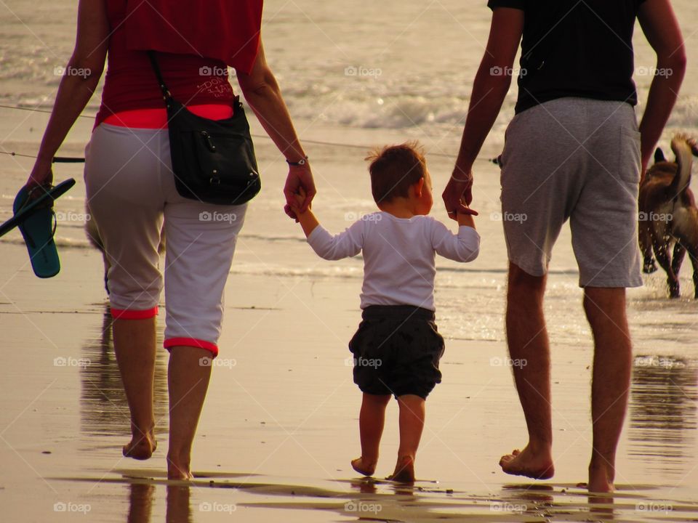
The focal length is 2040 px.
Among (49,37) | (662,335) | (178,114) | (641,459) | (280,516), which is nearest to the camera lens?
(280,516)

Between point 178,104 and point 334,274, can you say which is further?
point 334,274

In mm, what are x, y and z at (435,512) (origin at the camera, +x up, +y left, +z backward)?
(-599, -205, -4863)

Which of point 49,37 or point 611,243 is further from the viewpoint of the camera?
point 49,37

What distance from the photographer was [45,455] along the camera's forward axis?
5.99 metres

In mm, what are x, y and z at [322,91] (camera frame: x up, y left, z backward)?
(3968, 618, -47469)

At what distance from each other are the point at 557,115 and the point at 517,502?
134 centimetres

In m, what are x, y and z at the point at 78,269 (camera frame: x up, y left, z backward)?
(-0.07, 2.21, -16.67)

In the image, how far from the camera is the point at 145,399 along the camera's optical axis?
6.21 meters

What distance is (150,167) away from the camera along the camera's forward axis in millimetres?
5492

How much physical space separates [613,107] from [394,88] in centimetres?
4236

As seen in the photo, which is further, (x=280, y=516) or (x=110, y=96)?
(x=110, y=96)

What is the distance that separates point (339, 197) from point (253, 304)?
13848 millimetres

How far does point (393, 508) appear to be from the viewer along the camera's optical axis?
16.4ft

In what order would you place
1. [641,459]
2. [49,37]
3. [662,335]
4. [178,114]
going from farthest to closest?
[49,37] → [662,335] → [641,459] → [178,114]

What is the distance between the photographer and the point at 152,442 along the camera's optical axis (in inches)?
242

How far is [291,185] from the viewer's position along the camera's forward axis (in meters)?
6.45

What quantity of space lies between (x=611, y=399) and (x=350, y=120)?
127ft

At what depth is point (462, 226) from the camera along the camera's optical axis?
22.6 feet

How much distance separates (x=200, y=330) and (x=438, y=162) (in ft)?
107

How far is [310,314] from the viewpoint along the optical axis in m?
13.2

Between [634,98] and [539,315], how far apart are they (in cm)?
77

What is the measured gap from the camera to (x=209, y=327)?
5711mm
